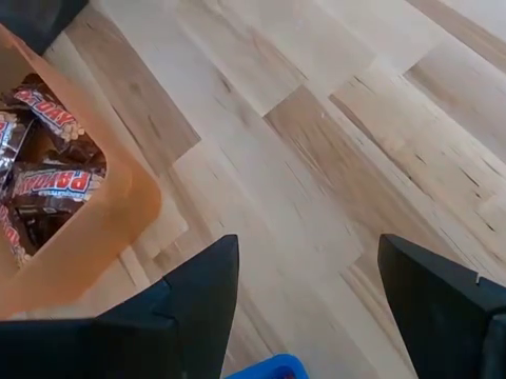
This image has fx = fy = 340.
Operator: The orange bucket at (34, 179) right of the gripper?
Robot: no
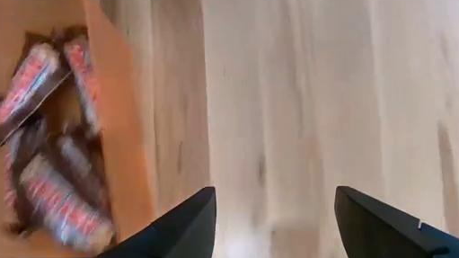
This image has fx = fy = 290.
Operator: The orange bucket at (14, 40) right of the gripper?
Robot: no
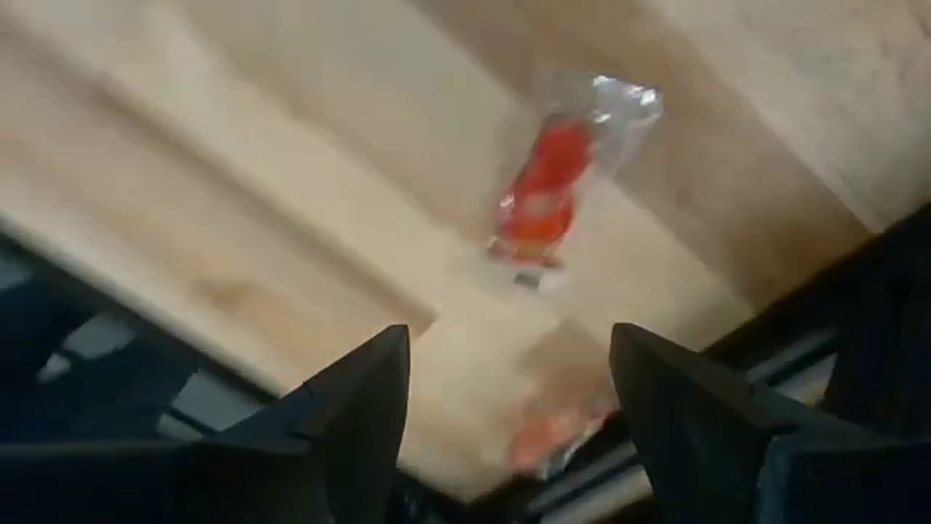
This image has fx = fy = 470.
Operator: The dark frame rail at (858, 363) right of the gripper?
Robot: yes
